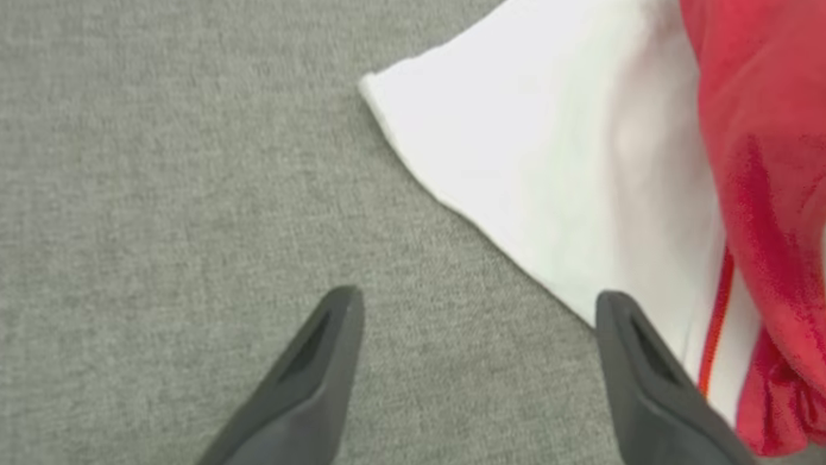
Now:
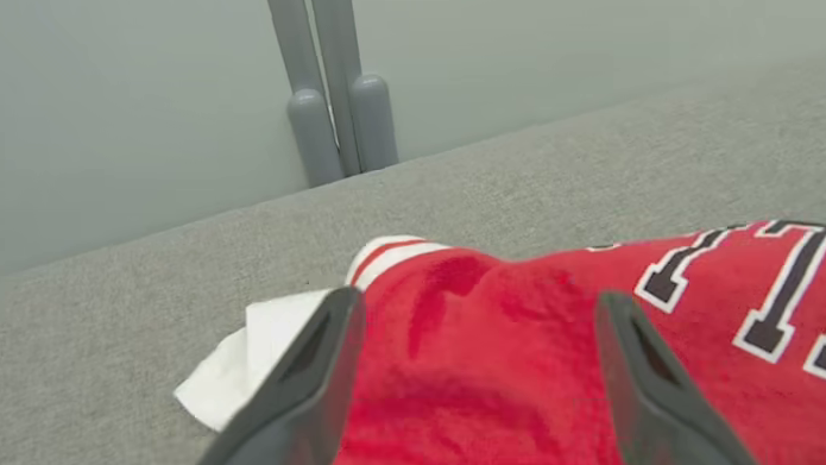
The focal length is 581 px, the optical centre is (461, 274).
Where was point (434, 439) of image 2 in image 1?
moved
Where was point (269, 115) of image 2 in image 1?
out of view
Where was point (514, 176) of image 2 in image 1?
out of view
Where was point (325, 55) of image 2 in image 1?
out of view
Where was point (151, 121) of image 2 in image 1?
out of view
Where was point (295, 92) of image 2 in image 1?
out of view
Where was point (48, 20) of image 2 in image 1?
out of view
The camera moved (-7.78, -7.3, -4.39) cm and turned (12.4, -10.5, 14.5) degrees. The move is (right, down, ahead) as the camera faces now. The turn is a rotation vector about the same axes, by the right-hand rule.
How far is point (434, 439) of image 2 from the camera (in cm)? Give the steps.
Same point in image 1: it moved, so can't triangulate
Depth ≈ 17.7 cm
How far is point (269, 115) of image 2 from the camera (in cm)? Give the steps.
Same point in image 1: out of view, so can't triangulate
Depth ≈ 59.7 cm
